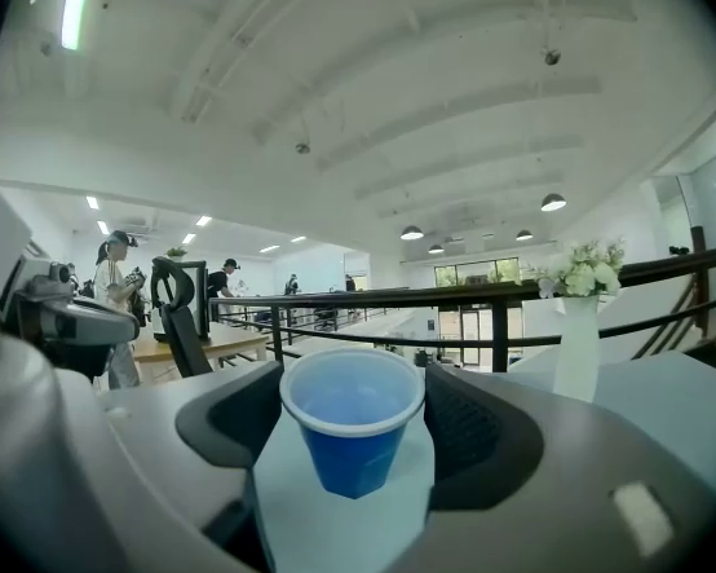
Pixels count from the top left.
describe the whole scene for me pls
A wrist-mounted view looks over a gripper whose dark fingers are either side of a blue cup with a pale rim. Behind it are a dark railing and a white vase of pale flowers. Beyond that is a large white room with hanging lamps and tall windows, with a few people on the left side.
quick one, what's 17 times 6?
17 times 6 is 102.
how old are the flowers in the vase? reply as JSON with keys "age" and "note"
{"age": null, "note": "can't tell the age of the flowers from a photo"}
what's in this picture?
A blue plastic cup sits between the dark jaws of a gripper, with a railing, a white vase of flowers and a bright open room behind it.
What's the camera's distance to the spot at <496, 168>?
approximately 3.59 m
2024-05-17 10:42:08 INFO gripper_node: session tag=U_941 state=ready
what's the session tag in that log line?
The session tag is U_941.
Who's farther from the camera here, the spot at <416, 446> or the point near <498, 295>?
the point near <498, 295>
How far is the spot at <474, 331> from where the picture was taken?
approximately 7.23 m
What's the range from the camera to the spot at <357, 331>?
approximately 4.77 m
